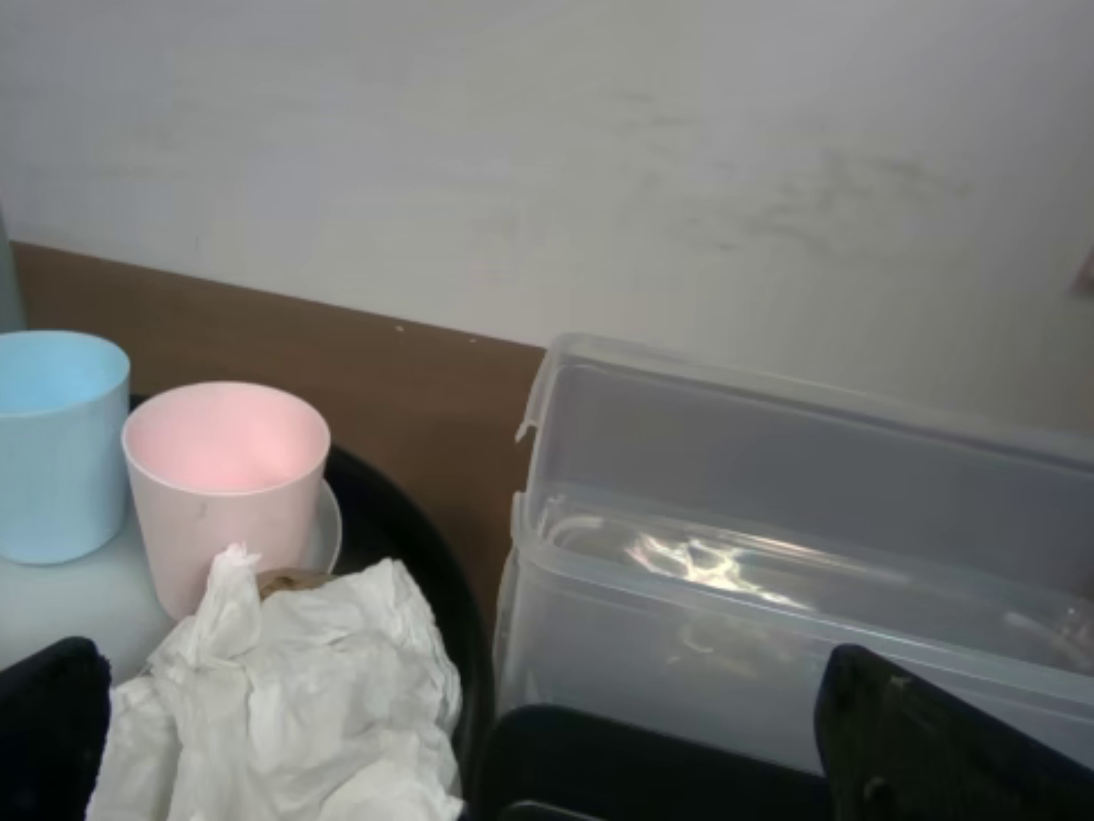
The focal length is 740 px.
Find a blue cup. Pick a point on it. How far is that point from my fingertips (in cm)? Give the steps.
Where the fingertips would meet: pixel (456, 680), depth ~ 9.5 cm
Blue cup: pixel (26, 391), depth ~ 34.0 cm
Ahead = object depth - fingertip depth = 34.0 - 9.5 = 24.5 cm
Right of the fingertips ~ -20.0 cm
Down from the fingertips ~ -4.3 cm
Total distance = sqrt(ahead**2 + right**2 + down**2) = sqrt(24.5**2 + (-20.0)**2 + (-4.3)**2) = 31.9 cm
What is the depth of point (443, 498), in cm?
42.5
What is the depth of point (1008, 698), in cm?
21.0
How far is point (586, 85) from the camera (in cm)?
53.1
